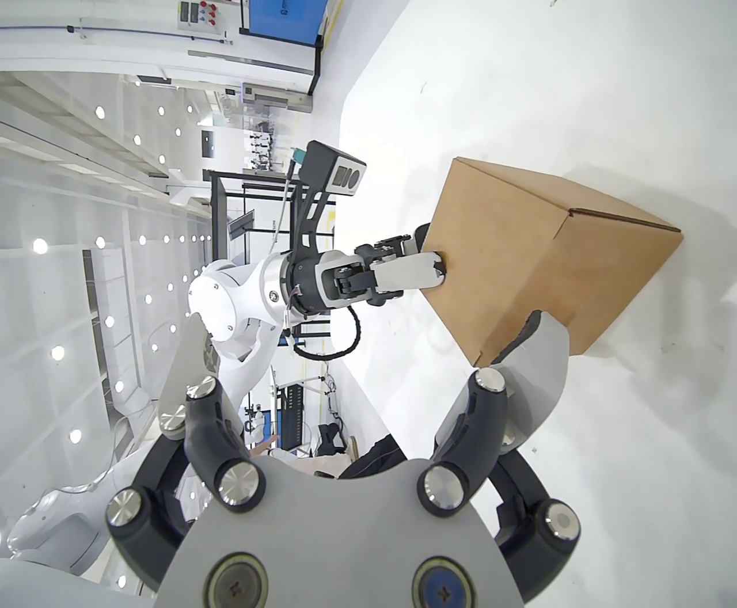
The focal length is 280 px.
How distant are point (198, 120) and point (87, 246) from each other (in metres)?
2.602

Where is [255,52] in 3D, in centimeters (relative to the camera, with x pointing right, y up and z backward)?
(-102.5, 244.9, -277.6)

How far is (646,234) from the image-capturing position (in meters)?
0.106

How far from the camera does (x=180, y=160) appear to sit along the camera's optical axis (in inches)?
181.40

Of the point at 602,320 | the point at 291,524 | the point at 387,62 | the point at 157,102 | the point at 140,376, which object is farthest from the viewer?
the point at 140,376

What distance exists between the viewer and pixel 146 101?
13.563ft

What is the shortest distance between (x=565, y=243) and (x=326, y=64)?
3.662m

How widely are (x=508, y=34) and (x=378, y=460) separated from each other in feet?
3.455

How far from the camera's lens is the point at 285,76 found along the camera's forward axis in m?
3.026

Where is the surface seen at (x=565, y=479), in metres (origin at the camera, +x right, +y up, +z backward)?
(0.133, -0.120, -0.159)

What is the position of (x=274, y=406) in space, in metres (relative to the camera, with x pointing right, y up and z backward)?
(-0.742, -1.089, -2.545)

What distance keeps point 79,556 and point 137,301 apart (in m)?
5.381

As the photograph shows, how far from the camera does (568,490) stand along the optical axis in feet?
0.513

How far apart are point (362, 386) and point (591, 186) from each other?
44.0 cm

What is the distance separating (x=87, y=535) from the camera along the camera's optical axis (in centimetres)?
37.1

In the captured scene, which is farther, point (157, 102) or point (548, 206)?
point (157, 102)

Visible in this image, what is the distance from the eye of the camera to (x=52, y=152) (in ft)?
9.942

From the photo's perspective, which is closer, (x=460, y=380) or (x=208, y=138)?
(x=460, y=380)

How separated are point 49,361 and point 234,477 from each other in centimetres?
506.4

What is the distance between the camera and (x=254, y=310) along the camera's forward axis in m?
0.270

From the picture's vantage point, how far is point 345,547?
0.047 meters

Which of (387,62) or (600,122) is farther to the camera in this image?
(387,62)

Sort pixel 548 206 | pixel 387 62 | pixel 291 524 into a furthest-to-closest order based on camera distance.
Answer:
1. pixel 387 62
2. pixel 548 206
3. pixel 291 524
